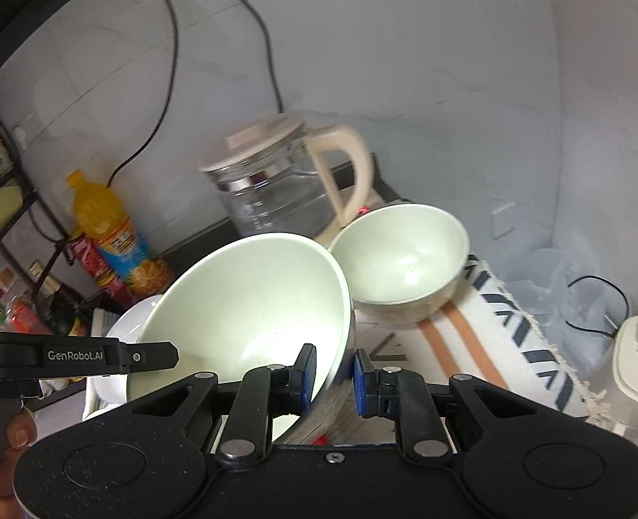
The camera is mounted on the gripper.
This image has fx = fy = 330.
### Give the depth of the surface at (214, 362) relative to the camera. Reply in plain English.
Depth: 0.202 metres.

### Relative to the camera, is the surface at (303, 22) farther off than the surface at (572, 380)? (Y/N)
Y

### Please compare the surface at (254, 378) and the surface at (251, 220) and say which is nearer to the camera. Reply in plain English.
The closer one is the surface at (254, 378).

### How far does the camera sit from the surface at (463, 133)? Reply in plain English.
About 0.599 metres from the camera.

### What's the range from the camera to the surface at (52, 249)? Reply in plain English.
About 0.463 metres from the camera.

### How far off is the surface at (303, 22) from the surface at (251, 220)? Reply in plain English.
Close to 0.328 metres.

### need distance the surface at (572, 380) to the surface at (214, 362)
Reply in plain English.
Looks like 0.314 metres.

